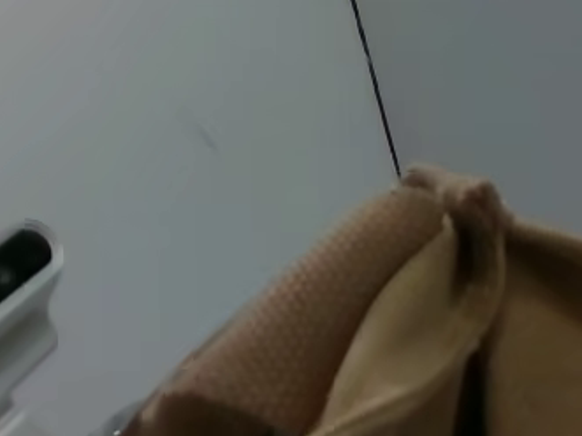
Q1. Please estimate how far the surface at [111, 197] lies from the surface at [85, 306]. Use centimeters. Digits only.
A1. 8.8

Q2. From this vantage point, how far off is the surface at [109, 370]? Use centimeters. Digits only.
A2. 83.5

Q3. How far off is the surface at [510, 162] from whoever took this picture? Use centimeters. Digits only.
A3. 79.4

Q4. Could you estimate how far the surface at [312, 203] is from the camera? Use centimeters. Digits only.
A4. 90.9

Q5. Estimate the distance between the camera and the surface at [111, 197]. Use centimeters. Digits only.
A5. 85.0

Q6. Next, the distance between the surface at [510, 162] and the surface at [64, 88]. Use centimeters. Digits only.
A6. 35.4

